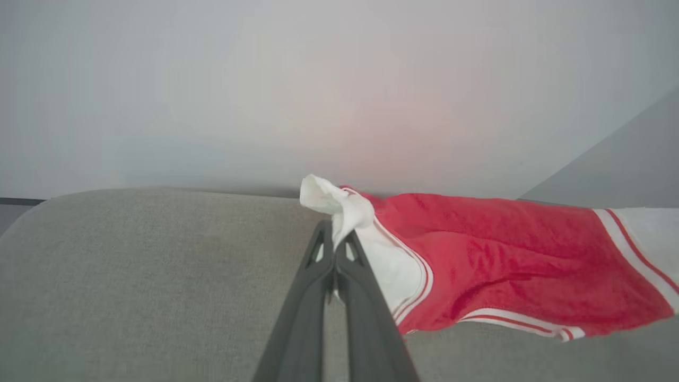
From the look of it, the spot at pixel (109,91) is 34.2 cm from the camera.
Between the spot at pixel (577,75) and the spot at pixel (621,200), the one that comes first in depth is the spot at pixel (577,75).
The plain pale wall at (319,80) sits 33.0 cm from the camera.
The spot at pixel (236,16) sits 26.5 cm from the camera.
The distance from the camera to the spot at pixel (600,175) is 59.2 cm.
In this photo, of the spot at pixel (327,79) and the spot at pixel (254,269), the one closer to the camera is the spot at pixel (254,269).
Between the spot at pixel (327,79) and the plain pale wall at (319,80), the distance is 1.0 cm.
